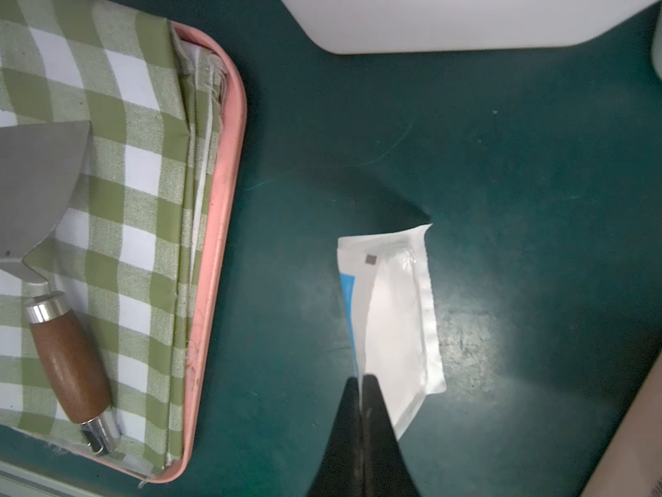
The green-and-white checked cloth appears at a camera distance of six inches.
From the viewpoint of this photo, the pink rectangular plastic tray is six inches away.
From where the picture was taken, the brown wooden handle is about seven inches away.
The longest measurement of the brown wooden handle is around three inches.
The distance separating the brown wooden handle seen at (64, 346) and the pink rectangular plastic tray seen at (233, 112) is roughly seven inches.
